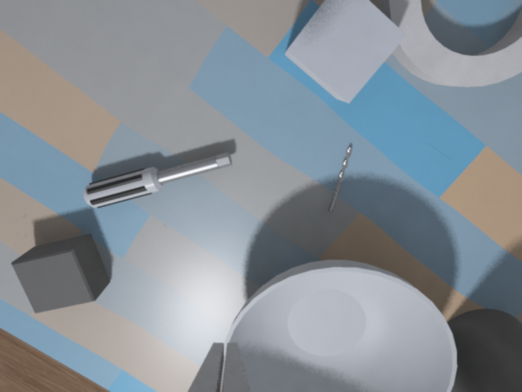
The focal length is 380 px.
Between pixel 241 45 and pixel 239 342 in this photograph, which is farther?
pixel 239 342

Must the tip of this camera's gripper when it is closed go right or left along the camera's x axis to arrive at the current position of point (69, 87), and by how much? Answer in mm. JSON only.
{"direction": "left", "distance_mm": 127}

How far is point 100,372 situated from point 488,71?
39.4 centimetres

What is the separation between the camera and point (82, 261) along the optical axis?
0.954 ft

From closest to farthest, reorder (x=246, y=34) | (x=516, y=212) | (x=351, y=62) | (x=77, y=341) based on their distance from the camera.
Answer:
(x=351, y=62), (x=246, y=34), (x=516, y=212), (x=77, y=341)

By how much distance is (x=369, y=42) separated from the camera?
0.219 metres

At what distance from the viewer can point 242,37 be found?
10.44 inches

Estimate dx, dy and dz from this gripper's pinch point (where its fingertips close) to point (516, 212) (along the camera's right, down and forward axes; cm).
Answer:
(20.8, -3.8, 17.0)

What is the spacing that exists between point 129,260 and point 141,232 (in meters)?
0.028

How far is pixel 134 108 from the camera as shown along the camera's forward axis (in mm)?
282

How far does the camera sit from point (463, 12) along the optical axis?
0.256m

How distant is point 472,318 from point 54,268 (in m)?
0.332

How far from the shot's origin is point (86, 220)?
1.016 feet

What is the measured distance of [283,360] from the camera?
33.2 cm

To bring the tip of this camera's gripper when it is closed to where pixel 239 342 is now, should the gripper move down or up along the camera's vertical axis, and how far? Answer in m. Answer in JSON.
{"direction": "down", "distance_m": 0.063}

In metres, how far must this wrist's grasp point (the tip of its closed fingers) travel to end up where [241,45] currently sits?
0.209

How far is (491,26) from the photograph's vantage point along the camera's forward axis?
0.847ft

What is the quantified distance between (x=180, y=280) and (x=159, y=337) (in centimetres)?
6.1

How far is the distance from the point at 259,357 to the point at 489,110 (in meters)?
0.260

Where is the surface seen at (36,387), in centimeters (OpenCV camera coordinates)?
(-74.7, 63.6, 127.8)

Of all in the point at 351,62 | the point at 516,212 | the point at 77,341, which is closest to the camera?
the point at 351,62

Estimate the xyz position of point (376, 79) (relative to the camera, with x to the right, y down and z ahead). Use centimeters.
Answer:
(8.1, -8.2, 27.0)

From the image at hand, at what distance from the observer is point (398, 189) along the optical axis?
0.294 metres

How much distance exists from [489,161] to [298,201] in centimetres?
14.4

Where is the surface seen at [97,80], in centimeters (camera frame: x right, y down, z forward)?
(-11.8, -8.3, 27.7)

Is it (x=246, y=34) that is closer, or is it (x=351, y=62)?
(x=351, y=62)

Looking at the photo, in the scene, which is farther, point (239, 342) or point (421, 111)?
point (239, 342)
